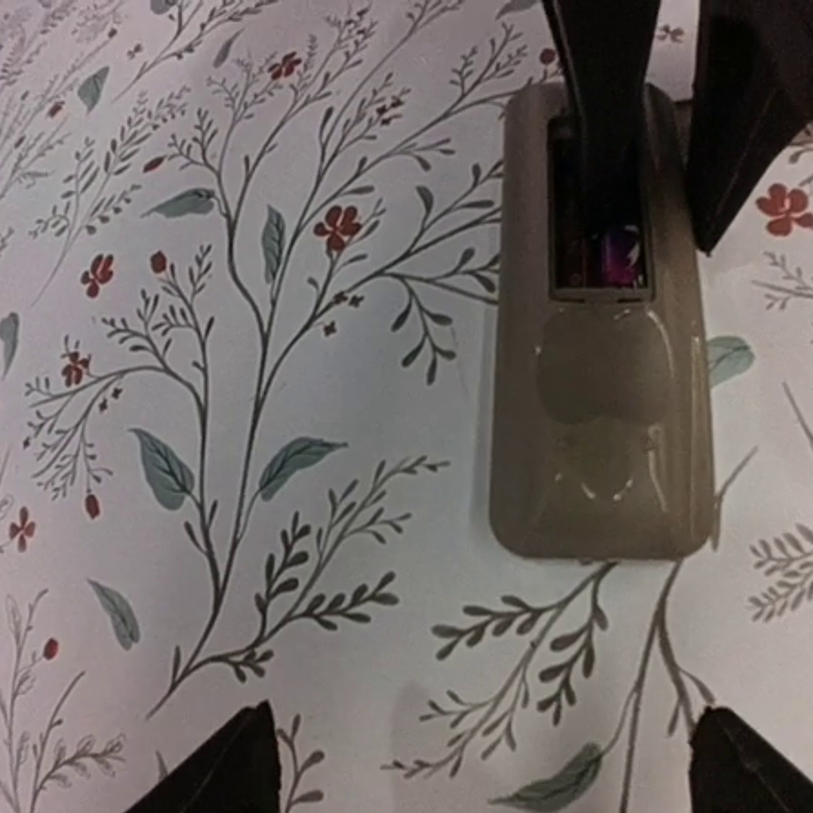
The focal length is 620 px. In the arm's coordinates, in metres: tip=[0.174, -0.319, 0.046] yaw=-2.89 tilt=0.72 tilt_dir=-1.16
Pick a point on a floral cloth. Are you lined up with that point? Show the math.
Floral cloth: at (202, 250)
Where the gripper would land if it went straight down: (510, 700)
Error right in the image ~ -0.099 m
Error up in the image ~ 0.129 m
Image right, in the arm's axes = (cos(yaw), sin(yaw)) = (cos(-2.89), sin(-2.89)) = (-0.969, -0.249)
Image up, in the arm's axes = (-sin(yaw), cos(yaw)) = (0.249, -0.969)
Move = error right * image right + error up * image up = -0.099 * (-0.969, -0.249) + 0.129 * (0.249, -0.969) = (0.128, -0.100) m
Target = tip + move = (0.174, -0.319) + (0.128, -0.100) = (0.302, -0.419) m
Length of the move = sqrt(0.128**2 + (-0.100)**2) = 0.162 m
Lined up (within 0.02 m)? 0.162 >= 0.02, so no
